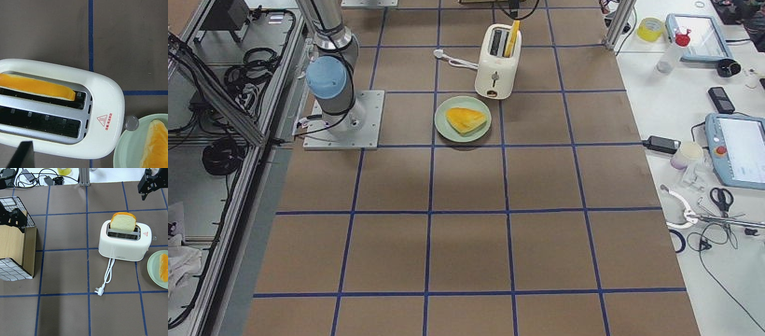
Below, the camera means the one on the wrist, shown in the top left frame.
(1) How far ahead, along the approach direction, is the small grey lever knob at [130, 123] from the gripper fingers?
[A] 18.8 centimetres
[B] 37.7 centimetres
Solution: A
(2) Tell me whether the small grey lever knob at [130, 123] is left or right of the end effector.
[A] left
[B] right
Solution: B
